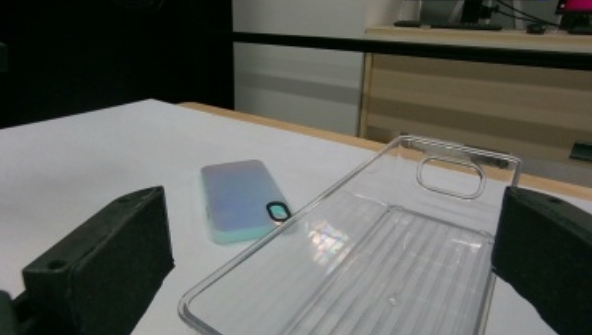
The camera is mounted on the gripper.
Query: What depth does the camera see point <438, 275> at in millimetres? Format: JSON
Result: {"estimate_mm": 248}
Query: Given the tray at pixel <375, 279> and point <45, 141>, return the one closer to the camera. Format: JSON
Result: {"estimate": "tray at pixel <375, 279>"}
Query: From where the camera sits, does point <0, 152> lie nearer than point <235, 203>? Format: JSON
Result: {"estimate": false}
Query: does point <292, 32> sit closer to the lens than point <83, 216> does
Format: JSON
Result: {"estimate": false}
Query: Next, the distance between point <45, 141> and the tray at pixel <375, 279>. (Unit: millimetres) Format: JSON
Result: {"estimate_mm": 503}
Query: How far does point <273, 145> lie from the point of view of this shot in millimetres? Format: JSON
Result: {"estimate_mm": 498}
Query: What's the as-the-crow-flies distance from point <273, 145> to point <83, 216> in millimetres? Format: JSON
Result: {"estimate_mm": 255}
